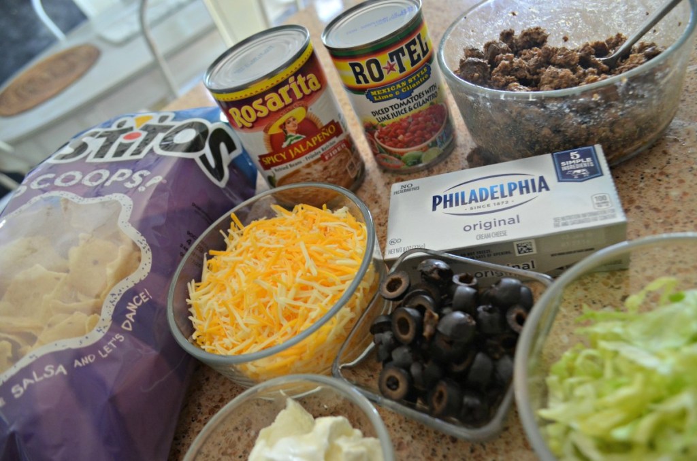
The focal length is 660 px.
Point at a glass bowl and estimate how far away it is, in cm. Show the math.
Location: (310, 339)
Edge pixels: (195, 355), (372, 222)
Apparent span = sqrt((372 - 195)^2 + (355 - 222)^2) = 221 px
True span ≈ 11.7 cm
Depth = focal length * true span / apparent span = 660 * 11.7 / 221 = 34.9 cm
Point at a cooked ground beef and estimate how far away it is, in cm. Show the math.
Location: (545, 61)
Edge pixels: (455, 71), (659, 53)
Apparent span = sqrt((659 - 455)^2 + (71 - 53)^2) = 205 px
True span ≈ 12.2 cm
Depth = focal length * true span / apparent span = 660 * 12.2 / 205 = 39.3 cm
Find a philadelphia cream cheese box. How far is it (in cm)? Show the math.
Location: (512, 212)
Edge pixels: (388, 221), (621, 206)
Apparent span = sqrt((621 - 388)^2 + (221 - 206)^2) = 233 px
True span ≈ 12.5 cm
Depth = focal length * true span / apparent span = 660 * 12.5 / 233 = 35.4 cm
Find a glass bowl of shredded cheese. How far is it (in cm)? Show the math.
Location: (278, 283)
Edge pixels: (186, 349), (370, 216)
Apparent span = sqrt((370 - 186)^2 + (349 - 216)^2) = 227 px
True span ≈ 12.5 cm
Depth = focal length * true span / apparent span = 660 * 12.5 / 227 = 36.3 cm
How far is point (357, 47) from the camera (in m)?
0.377
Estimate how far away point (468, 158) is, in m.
0.434
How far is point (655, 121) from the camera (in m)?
0.368
